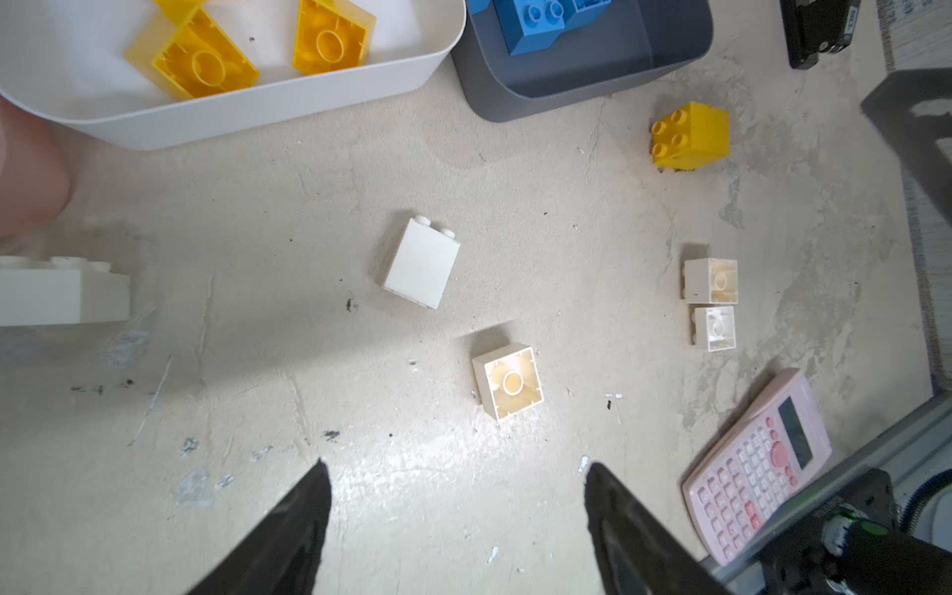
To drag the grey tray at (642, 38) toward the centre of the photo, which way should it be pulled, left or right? Left
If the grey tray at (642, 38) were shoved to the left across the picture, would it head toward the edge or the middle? The middle
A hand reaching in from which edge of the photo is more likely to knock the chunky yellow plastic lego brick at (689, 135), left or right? Right
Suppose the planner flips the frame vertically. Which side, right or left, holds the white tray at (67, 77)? Left
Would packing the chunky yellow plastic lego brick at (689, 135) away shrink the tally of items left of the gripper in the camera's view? No
